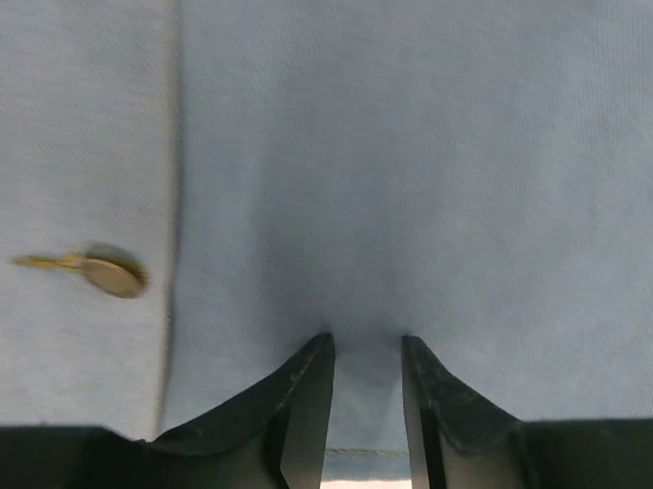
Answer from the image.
Distance, please: fingertips to the puckered denim at 476,179. In cm, please. Just the number.
Answer: 6.1
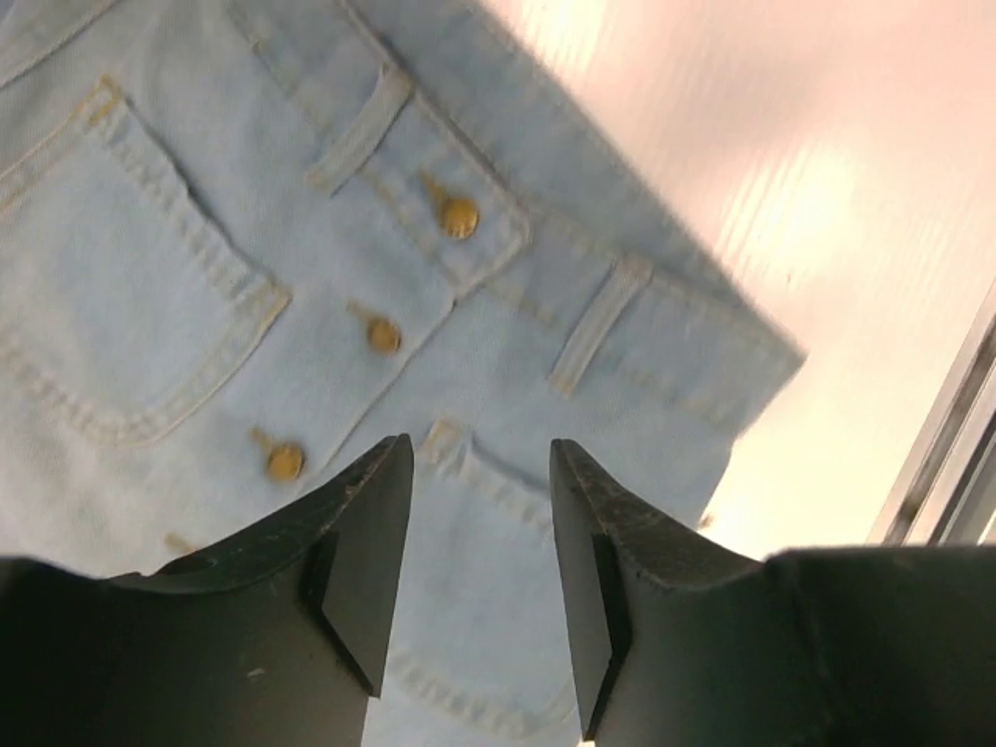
Distance, please: fingertips to the denim skirt at 187,280. In cm, please. Just the number.
Answer: 18.9
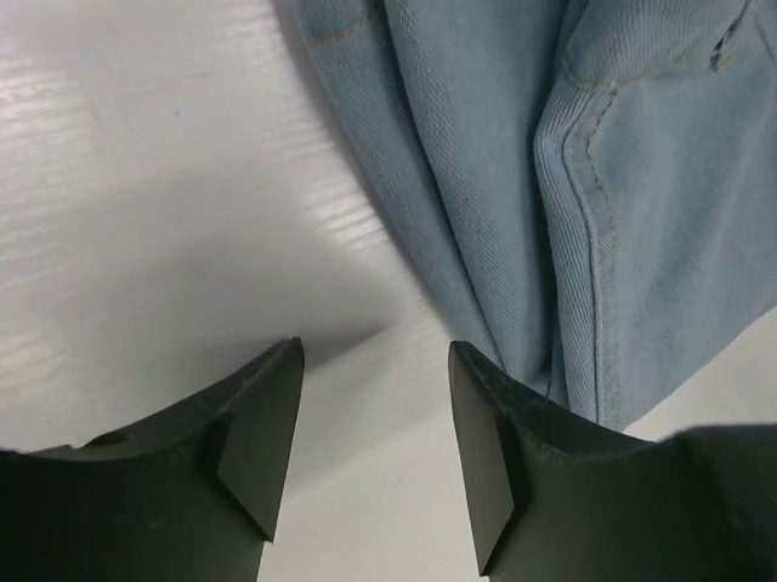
Distance, please: fingertips to the denim skirt at 583,170. In cm, please. Just the number.
Answer: 8.8
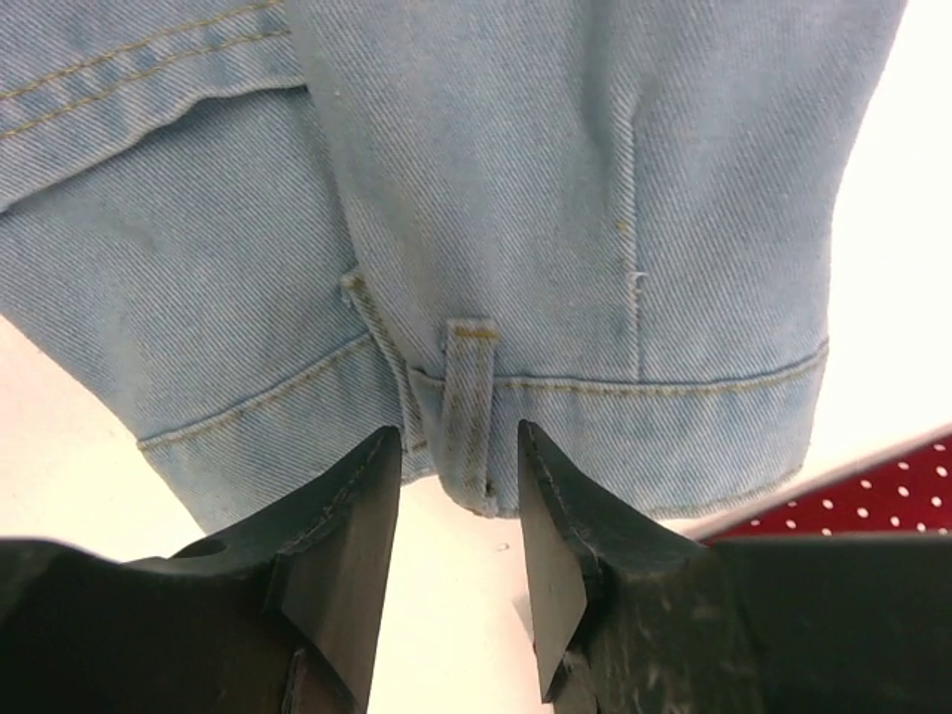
Distance, please: fingertips to the waistband at 475,402. In cm, please. Just the number.
Answer: 1.0
